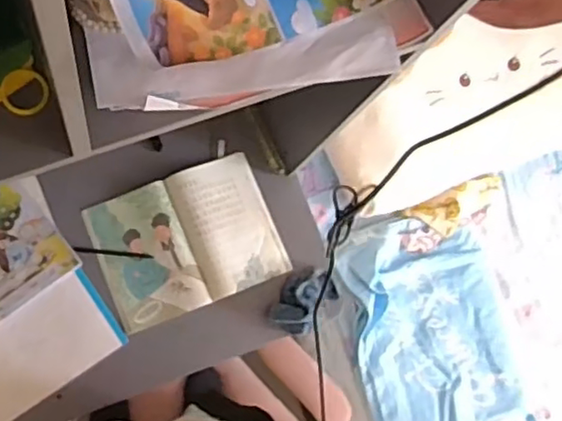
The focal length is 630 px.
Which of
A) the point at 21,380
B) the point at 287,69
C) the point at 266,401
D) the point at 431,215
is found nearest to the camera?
the point at 287,69

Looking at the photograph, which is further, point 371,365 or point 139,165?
point 371,365

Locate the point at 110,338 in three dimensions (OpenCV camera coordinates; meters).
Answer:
(-0.289, 0.218, 1.032)

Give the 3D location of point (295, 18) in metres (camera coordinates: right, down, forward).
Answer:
(0.011, -0.183, 0.627)

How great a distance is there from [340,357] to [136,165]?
2.114 feet

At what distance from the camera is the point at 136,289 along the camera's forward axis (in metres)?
1.068

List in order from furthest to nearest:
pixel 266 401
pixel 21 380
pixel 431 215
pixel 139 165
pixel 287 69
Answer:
pixel 431 215 > pixel 266 401 > pixel 139 165 > pixel 21 380 > pixel 287 69

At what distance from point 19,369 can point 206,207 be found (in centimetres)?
42.6

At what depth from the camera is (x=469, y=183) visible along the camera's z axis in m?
1.570

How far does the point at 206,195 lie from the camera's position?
1.121 meters

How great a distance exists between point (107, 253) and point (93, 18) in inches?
22.28

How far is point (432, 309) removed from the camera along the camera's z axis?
148.5cm

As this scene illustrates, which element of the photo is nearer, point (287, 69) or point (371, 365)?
point (287, 69)

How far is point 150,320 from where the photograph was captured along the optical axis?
3.471 feet

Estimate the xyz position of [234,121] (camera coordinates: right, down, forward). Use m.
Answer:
(-0.087, -0.161, 1.156)

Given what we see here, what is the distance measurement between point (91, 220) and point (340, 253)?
574mm

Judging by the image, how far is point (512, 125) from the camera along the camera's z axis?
1.504m

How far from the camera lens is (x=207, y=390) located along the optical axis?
1.352 metres

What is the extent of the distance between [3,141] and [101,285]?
0.542 meters

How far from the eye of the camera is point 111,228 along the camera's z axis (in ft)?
3.550

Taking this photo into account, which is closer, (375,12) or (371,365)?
(375,12)

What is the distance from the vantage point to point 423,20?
25.66 inches

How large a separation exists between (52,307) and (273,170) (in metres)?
0.463
